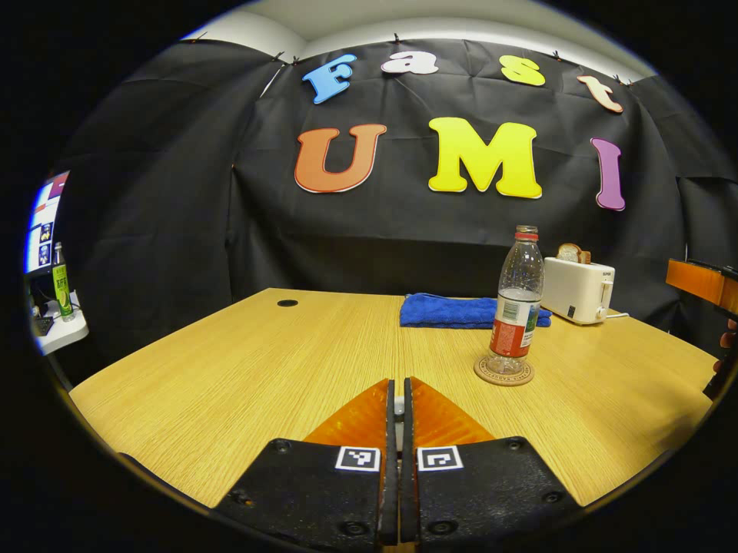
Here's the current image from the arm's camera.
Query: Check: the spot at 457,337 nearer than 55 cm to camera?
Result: yes
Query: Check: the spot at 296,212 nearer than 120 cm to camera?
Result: yes
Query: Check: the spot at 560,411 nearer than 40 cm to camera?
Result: yes
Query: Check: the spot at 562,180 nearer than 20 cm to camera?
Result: no
